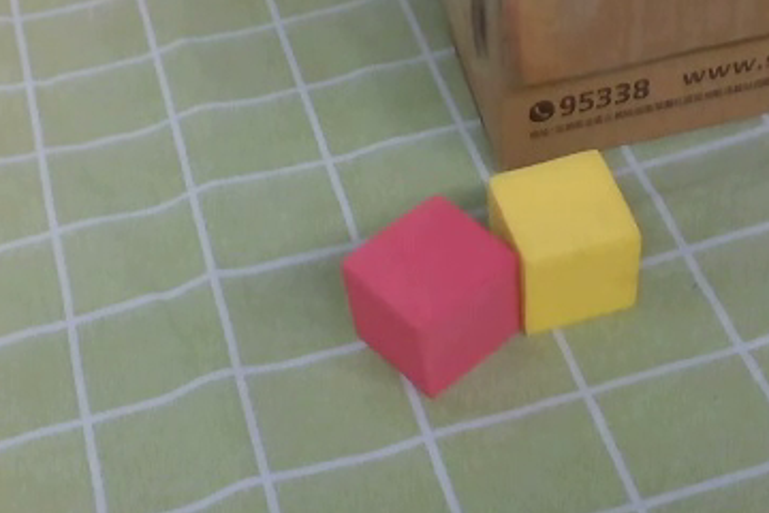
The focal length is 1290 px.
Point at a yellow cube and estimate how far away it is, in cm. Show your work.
Pixel: (567, 234)
Edges: (547, 164), (591, 318)
Apparent size = sqrt((591 - 547)^2 + (318 - 164)^2) = 160 px
Actual size: about 5.1 cm
Depth = focal length * actual size / apparent size = 1290 * 5.1 / 160 = 41.1 cm
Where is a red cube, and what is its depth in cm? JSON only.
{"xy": [434, 289], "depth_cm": 38.2}
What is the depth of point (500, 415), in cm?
39.7
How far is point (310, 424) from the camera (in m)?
0.401
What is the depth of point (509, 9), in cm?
39.8
